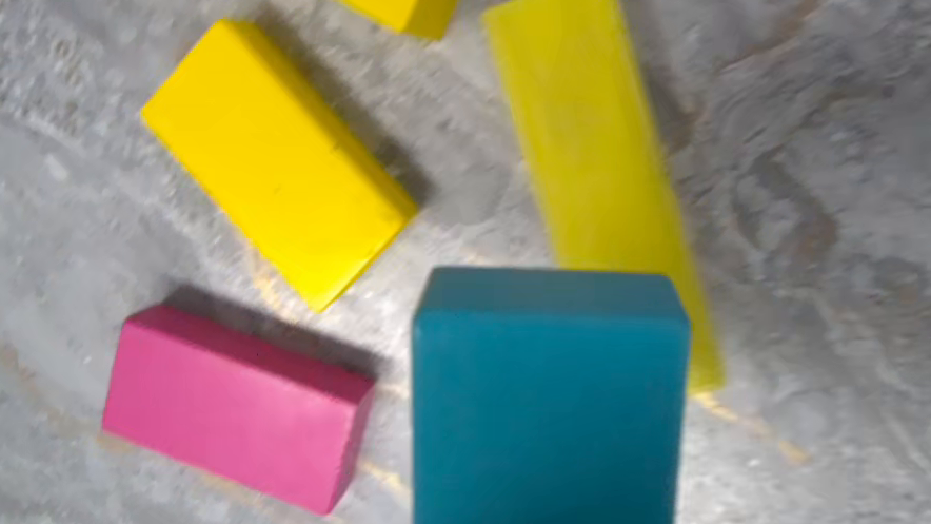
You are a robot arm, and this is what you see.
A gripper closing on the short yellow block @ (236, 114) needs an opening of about 3cm.
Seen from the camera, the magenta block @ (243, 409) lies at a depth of 17cm.
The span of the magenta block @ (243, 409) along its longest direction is 6cm.
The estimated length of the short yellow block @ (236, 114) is 6cm.
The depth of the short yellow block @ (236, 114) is 16cm.
